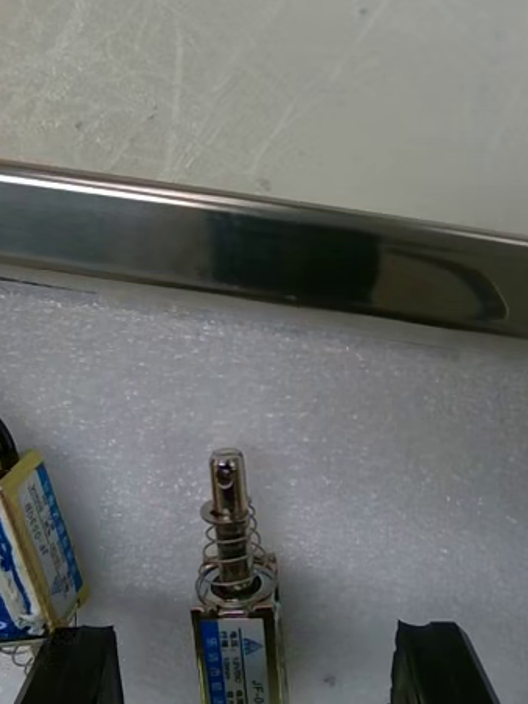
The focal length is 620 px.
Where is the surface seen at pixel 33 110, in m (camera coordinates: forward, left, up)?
(0.100, 0.038, 0.040)

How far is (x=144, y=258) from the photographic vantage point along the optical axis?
0.078m

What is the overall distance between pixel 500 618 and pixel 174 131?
0.341 feet

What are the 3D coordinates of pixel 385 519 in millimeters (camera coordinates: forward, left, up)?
(109, -22, -30)

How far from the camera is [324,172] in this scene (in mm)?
100

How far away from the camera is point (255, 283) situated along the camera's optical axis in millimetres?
79

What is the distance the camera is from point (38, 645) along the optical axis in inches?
3.98

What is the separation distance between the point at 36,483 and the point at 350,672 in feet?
0.225

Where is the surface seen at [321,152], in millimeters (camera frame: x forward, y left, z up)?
(100, -9, 32)

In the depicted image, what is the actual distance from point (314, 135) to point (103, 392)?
56 millimetres

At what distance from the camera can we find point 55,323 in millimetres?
104

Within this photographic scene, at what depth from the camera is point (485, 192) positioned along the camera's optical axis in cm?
10.0

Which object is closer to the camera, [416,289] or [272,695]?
[416,289]

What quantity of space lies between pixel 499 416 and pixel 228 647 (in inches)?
2.36

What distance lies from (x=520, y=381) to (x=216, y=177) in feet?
0.200

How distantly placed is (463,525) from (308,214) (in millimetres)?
65

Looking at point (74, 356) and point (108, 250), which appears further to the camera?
point (74, 356)

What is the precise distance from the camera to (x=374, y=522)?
10.9 centimetres

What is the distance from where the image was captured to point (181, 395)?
0.346 feet

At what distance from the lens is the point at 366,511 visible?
109 mm

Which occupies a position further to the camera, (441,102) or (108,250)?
(441,102)
